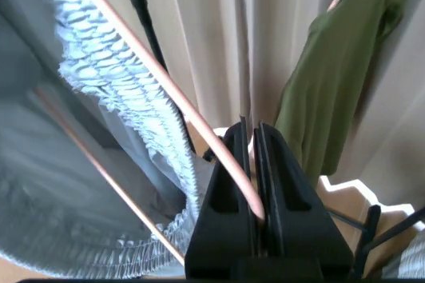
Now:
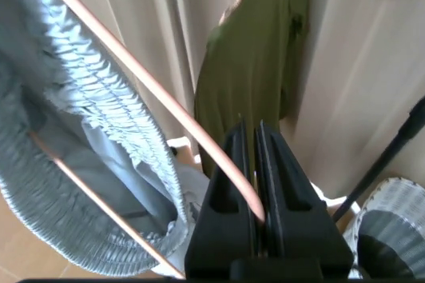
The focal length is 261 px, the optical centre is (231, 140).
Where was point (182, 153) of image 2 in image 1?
hidden
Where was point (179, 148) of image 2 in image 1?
hidden
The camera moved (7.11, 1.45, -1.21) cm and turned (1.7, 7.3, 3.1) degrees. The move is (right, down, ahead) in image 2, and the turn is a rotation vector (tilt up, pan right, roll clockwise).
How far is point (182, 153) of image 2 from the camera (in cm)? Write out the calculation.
Same point in image 1: hidden, so can't triangulate
Estimated depth: about 126.3 cm
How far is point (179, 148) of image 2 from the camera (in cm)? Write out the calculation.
Same point in image 1: hidden, so can't triangulate
Estimated depth: about 127.8 cm
